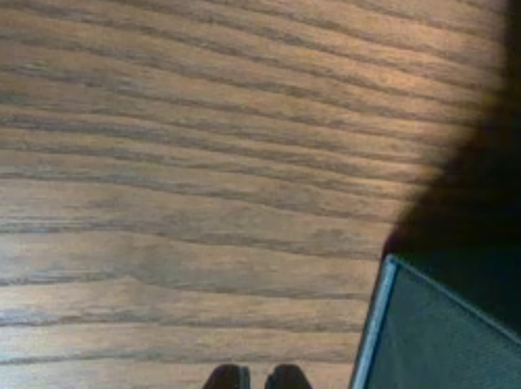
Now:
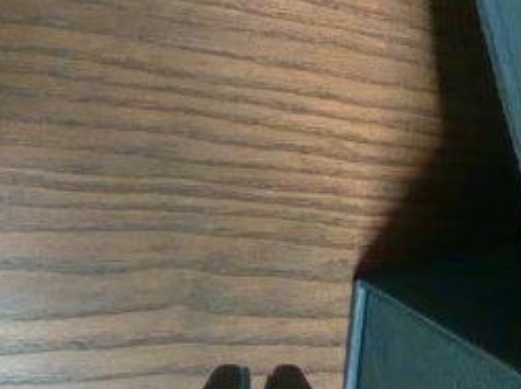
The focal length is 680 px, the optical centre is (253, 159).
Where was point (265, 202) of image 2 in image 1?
[243, 155]
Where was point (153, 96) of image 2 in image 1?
[99, 7]
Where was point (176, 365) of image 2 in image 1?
[121, 348]
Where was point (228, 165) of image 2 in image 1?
[197, 105]
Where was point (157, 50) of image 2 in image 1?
out of view
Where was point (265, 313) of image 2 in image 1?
[236, 290]
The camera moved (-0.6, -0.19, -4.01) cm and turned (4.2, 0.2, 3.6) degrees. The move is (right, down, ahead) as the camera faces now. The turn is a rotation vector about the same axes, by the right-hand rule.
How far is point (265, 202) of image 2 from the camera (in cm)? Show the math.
Same point in image 1: (243, 155)
Lens distortion: small
Corrected for the turn = (243, 155) rotated by (-4.2, -0.2, -3.6) degrees = (242, 206)
Parallax in x = 242 - 265 = -23 px
Pixels from centre = 242 - 253 = -11 px
Depth = (focal length * move right - pixels from centre * move ahead) / parallax = (680 * (-0.6) - (-11) * (-4.01)) / (-23) = (-408 - 44.11) / (-23) = -452.11 / (-23) = 19.7 cm
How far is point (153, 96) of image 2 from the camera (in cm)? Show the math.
Same point in image 1: (99, 7)
Lens distortion: small
Corrected for the turn = (99, 7) rotated by (-4.2, -0.2, -3.6) degrees = (91, 68)
Parallax in x = 91 - 153 = -62 px
Pixels from centre = 91 - 253 = -162 px
Depth = (focal length * move right - pixels from centre * move ahead) / parallax = (680 * (-0.6) - (-162) * (-4.01)) / (-62) = (-408 - 649.62) / (-62) = -1057.62 / (-62) = 17.1 cm
